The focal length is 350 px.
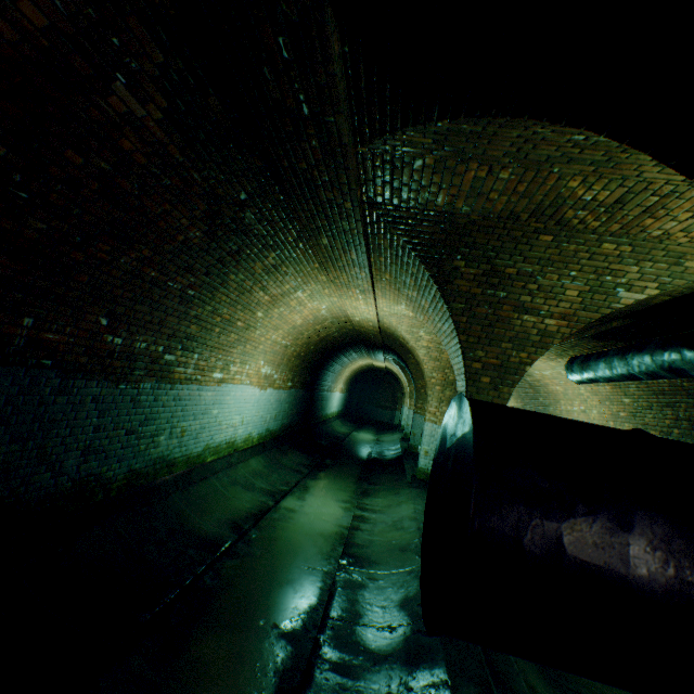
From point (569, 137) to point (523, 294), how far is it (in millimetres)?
2484

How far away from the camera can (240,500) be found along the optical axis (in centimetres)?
691

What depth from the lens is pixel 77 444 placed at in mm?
4016

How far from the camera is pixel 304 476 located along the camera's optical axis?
32.5ft

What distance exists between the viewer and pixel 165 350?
202 inches

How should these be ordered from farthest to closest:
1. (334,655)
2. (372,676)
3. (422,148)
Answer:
1. (334,655)
2. (372,676)
3. (422,148)

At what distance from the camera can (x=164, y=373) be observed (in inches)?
207

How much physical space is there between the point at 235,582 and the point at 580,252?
5.84 m

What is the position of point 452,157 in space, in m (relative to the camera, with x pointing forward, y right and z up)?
(2.88, 0.88, 1.57)

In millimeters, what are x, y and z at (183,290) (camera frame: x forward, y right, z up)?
(4910, -2309, 806)

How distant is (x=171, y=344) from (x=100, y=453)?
1.70 meters

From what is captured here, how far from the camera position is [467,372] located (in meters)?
5.12

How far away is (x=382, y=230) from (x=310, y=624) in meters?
4.82

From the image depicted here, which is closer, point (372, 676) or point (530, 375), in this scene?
point (372, 676)

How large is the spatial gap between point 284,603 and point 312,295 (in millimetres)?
5593

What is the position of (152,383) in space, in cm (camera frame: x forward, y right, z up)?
(504, -283, -53)

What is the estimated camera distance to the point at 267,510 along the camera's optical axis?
691 cm

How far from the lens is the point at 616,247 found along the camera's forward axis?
365cm

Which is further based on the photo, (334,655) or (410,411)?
(410,411)

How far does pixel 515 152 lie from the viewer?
8.63 feet

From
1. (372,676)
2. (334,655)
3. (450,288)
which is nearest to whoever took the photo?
(372,676)

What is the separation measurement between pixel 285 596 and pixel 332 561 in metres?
1.31

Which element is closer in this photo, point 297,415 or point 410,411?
point 297,415
